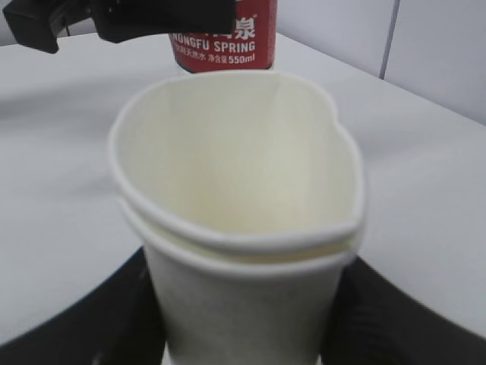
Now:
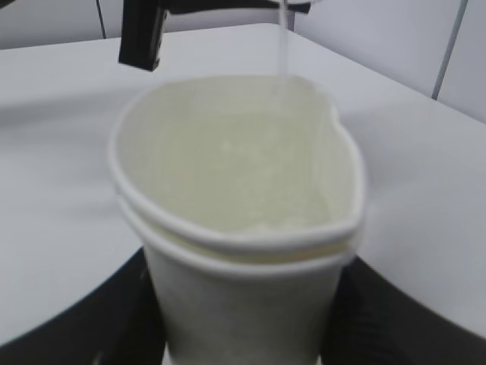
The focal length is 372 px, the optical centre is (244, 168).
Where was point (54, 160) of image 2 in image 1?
[26, 153]
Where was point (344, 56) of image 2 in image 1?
[303, 42]
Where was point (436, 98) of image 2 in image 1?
[383, 78]
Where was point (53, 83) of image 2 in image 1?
[20, 80]
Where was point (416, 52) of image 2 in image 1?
[366, 36]
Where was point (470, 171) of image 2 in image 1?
[409, 141]
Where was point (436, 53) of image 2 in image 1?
[382, 36]
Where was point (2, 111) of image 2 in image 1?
out of view
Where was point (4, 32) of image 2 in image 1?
out of view
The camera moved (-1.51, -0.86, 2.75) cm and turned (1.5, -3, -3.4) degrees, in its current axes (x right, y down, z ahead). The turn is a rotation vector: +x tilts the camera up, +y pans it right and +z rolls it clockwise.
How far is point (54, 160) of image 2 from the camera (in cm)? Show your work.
Same point in image 1: (26, 153)
Lens distortion: small
Without the rotation = (26, 153) rotated by (-1.5, 3, 3.4) degrees = (53, 151)
Disparity in y = 151 - 160 = -9 px, too small to triangulate
Depth ≈ 33.3 cm
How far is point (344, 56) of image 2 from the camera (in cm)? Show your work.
Same point in image 1: (303, 42)
Lens distortion: small
Without the rotation = (303, 42) rotated by (-1.5, 3, 3.4) degrees = (330, 56)
Disparity in x = 330 - 344 = -14 px
Pixels from centre = 330 - 244 = 86 px
Depth = (focal length × move right - pixels from centre × move ahead) / disparity = (372 × (-1.51) - 86 × 2.75) / (-14) = (-561.72 - 236.5) / (-14) = -798.22 / (-14) = 57.0 cm
